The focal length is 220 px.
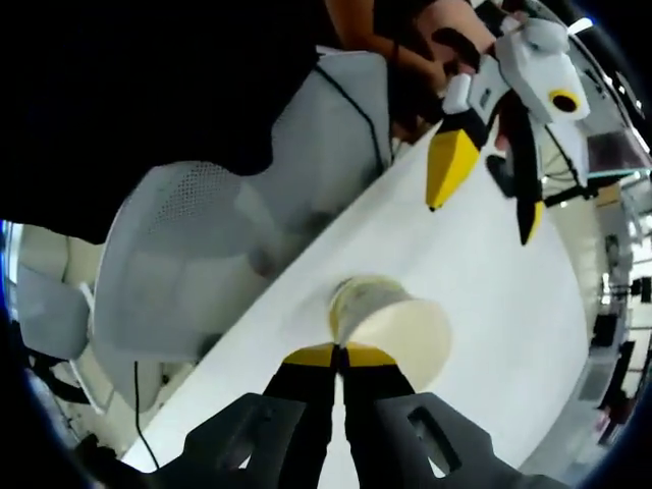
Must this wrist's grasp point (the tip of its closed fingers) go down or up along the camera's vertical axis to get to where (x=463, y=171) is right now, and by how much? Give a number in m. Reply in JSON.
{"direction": "up", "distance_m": 0.098}

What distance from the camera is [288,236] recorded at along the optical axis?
0.274 meters

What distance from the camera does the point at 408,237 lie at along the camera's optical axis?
286mm

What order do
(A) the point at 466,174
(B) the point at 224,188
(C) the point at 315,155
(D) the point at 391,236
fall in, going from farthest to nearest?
(D) the point at 391,236 → (C) the point at 315,155 → (B) the point at 224,188 → (A) the point at 466,174

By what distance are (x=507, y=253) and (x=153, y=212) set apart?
50.5 cm

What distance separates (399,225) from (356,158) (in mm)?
108

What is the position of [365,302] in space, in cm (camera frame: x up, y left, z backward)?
(-3.3, -1.7, -12.8)

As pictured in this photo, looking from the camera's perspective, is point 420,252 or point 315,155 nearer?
point 315,155

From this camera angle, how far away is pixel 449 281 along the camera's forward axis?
11.23 inches

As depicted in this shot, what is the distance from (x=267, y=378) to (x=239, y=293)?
0.119 metres

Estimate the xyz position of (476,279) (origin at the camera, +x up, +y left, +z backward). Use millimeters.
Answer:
(-51, -222, -292)

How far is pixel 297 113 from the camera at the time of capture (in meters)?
0.172

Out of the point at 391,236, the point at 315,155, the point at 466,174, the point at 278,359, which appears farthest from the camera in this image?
the point at 391,236

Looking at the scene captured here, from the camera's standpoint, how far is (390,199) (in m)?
0.291

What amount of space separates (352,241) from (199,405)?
13.55 inches

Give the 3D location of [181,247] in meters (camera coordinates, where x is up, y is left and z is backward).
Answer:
(0.001, 0.153, -0.173)

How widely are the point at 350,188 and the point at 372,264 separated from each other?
10.7 centimetres

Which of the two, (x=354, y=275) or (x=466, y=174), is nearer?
(x=466, y=174)

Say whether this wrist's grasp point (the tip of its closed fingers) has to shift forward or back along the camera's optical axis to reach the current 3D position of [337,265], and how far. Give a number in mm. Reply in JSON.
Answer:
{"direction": "forward", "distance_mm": 141}

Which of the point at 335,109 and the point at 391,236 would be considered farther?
the point at 391,236

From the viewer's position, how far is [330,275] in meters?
0.265

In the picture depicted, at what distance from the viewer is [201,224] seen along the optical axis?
17.9cm

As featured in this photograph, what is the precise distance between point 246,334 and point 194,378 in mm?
122

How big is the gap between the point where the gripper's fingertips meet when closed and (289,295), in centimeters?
14.5

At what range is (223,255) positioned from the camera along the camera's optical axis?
221 millimetres

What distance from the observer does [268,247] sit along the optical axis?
0.861 ft

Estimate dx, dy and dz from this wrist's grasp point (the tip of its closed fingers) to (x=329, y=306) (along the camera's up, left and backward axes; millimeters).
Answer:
(-16, 21, -132)
